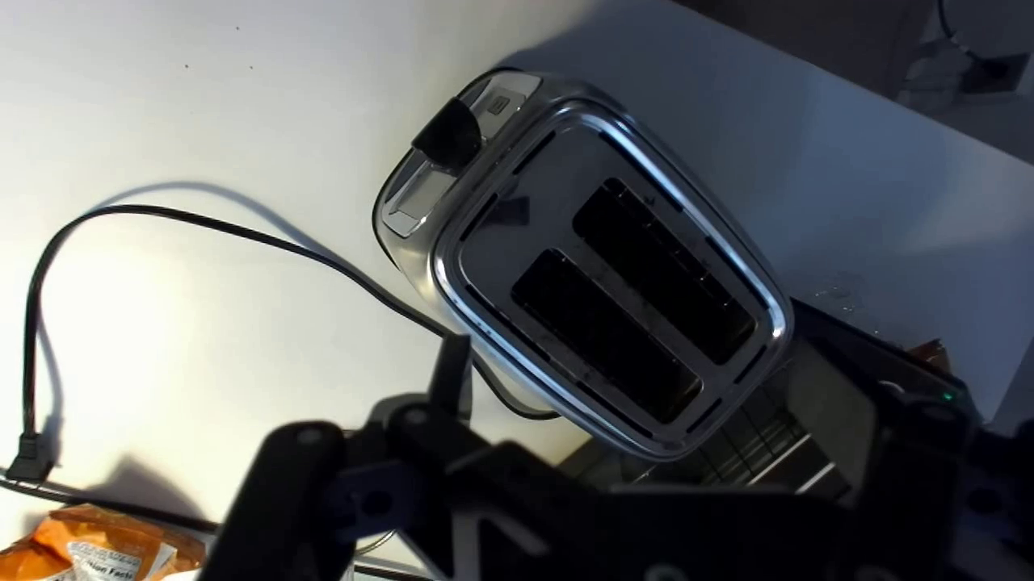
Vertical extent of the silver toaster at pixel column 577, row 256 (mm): 177
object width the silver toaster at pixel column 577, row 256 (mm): 149
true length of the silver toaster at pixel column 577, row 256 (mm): 254
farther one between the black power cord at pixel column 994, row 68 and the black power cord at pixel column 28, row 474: black power cord at pixel column 994, row 68
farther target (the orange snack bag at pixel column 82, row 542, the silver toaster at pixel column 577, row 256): orange snack bag
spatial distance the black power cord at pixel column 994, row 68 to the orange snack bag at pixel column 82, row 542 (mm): 1534
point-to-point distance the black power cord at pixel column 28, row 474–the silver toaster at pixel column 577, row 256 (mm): 432
